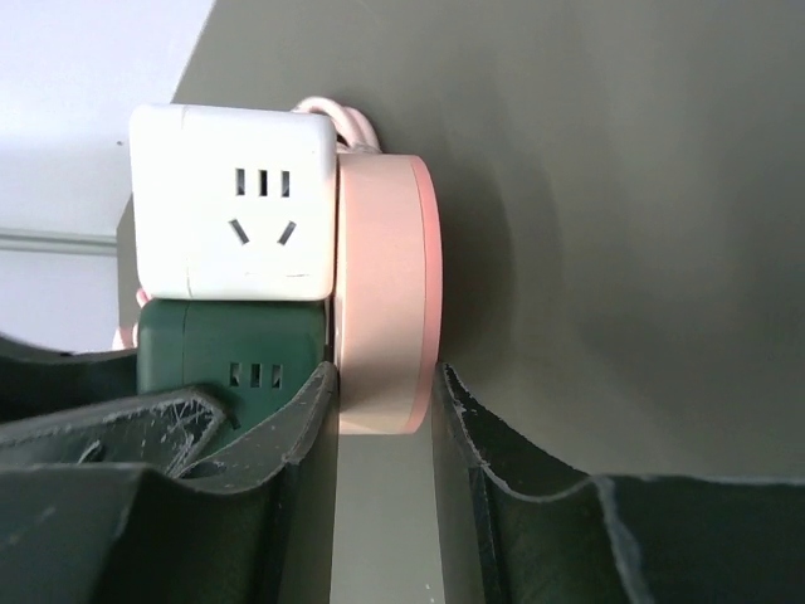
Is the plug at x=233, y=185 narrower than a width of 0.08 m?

yep

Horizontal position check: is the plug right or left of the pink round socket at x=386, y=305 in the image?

left

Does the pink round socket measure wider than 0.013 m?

yep

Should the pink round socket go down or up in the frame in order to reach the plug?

up

